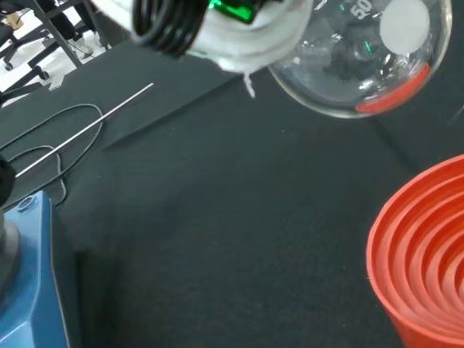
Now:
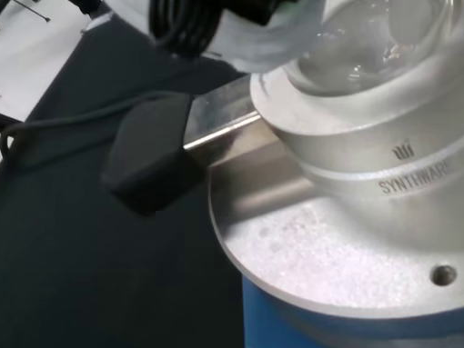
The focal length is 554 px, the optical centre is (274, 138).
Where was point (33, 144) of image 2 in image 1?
out of view
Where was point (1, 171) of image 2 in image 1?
out of view
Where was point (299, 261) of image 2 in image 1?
out of view
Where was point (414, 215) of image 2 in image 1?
out of view
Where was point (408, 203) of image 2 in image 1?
out of view
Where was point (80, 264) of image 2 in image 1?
out of view
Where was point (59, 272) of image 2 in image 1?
out of view
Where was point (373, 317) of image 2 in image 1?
out of view
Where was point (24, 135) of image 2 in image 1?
out of view
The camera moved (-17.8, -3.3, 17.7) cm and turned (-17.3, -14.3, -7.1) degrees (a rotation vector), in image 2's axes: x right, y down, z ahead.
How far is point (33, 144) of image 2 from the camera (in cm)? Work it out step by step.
Same point in image 1: out of view, so can't triangulate
Depth ≈ 50.5 cm
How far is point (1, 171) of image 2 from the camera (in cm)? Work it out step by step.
Same point in image 1: out of view, so can't triangulate
Depth ≈ 49.9 cm
